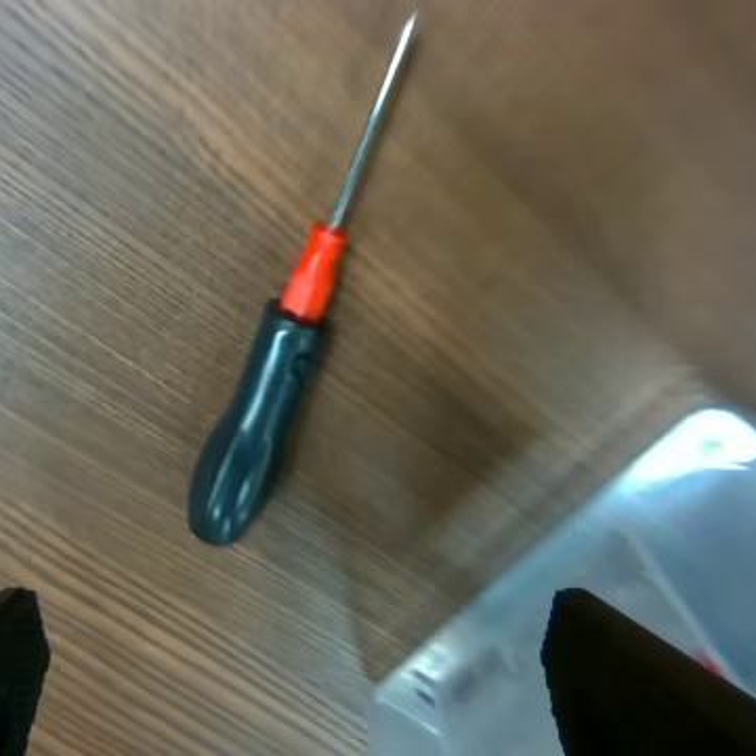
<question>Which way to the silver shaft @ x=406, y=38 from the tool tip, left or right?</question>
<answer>Right</answer>
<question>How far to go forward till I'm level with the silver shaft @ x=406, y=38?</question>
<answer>Around 10.4cm</answer>
